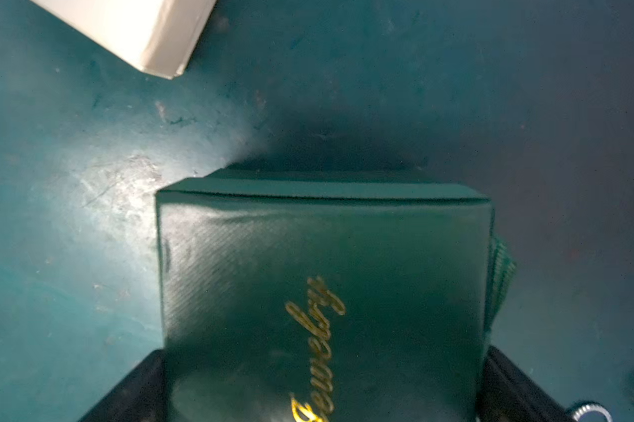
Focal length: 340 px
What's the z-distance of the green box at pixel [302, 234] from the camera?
Approximately 8.5 centimetres.
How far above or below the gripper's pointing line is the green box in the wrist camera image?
Up: 4.0 centimetres.
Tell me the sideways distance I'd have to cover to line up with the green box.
Left: 0.8 centimetres.
